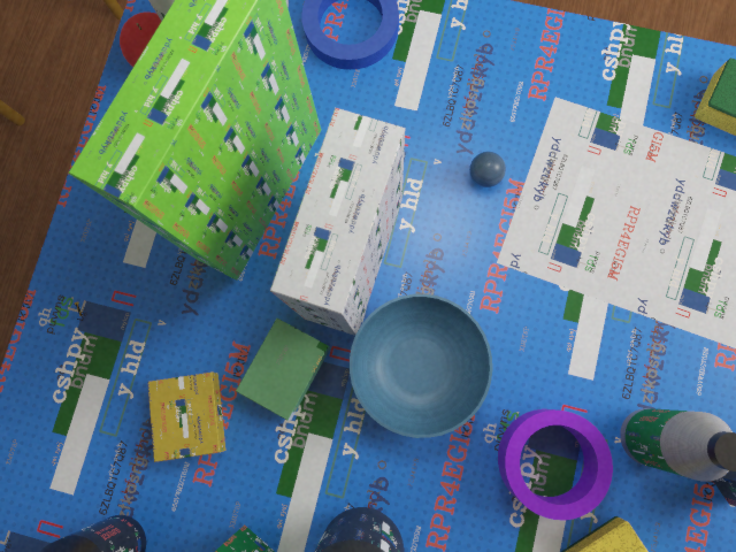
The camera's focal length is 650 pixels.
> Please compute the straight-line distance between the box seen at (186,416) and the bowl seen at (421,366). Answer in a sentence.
The segment joining the box seen at (186,416) and the bowl seen at (421,366) has a length of 25.4 centimetres.
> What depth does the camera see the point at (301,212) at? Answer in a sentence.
Relative to the camera, the point at (301,212) sits at a depth of 53.0 centimetres.
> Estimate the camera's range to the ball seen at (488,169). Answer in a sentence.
From the lens, the ball seen at (488,169) is about 70.4 centimetres away.
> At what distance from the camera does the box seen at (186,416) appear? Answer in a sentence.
From the lens, the box seen at (186,416) is about 68.3 centimetres away.
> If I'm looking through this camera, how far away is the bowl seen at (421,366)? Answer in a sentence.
The bowl seen at (421,366) appears at a camera distance of 70.5 centimetres.
